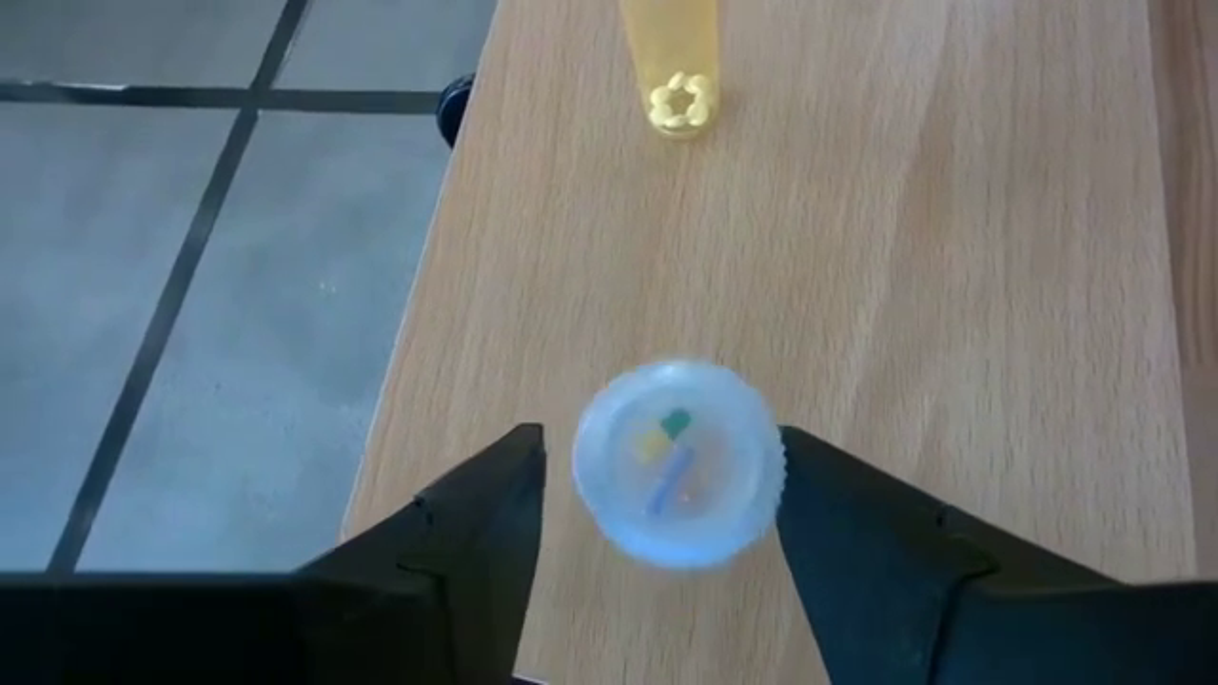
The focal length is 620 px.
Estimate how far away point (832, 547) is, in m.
0.083
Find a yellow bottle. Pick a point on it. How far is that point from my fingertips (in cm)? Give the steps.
Where the fingertips would meet: pixel (670, 455), depth ≈ 11.0 cm
Yellow bottle: pixel (672, 58), depth ≈ 15.2 cm
Forward = object depth - fingertip depth = 15.2 - 11.0 = 4.2 cm
Right of the fingertips ≈ 0.5 cm
Down from the fingertips ≈ -9.1 cm
Straight-line distance = √(forward² + right² + down²) = √(4.2² + 0.5² + (-9.1)²) = 10.0 cm
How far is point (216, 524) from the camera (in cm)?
130.6
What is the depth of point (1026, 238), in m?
0.145
